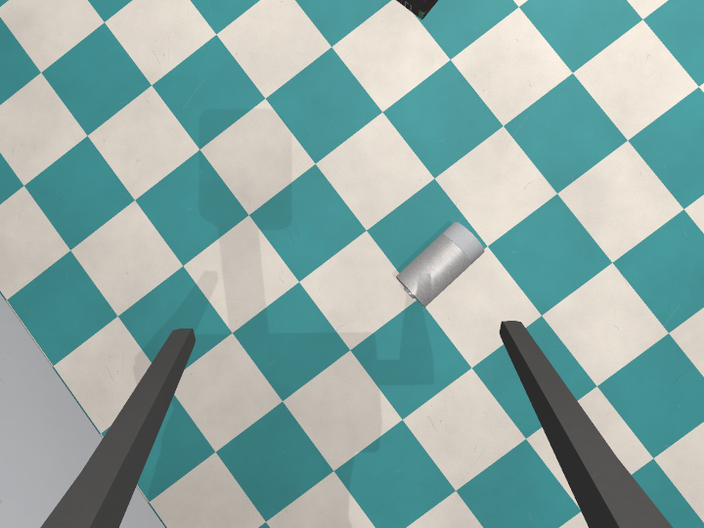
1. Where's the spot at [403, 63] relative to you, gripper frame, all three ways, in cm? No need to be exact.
Shift 4 cm to the right, 6 cm up and 20 cm forward.
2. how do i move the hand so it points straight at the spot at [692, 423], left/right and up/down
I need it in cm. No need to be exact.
22 cm to the right and 13 cm down, then it's aligned.
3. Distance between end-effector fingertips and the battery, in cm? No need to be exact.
I'd put it at 13 cm.
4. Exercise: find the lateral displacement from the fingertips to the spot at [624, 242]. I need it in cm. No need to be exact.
Should be 18 cm to the right.
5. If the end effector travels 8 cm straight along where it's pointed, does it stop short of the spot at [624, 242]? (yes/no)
Yes
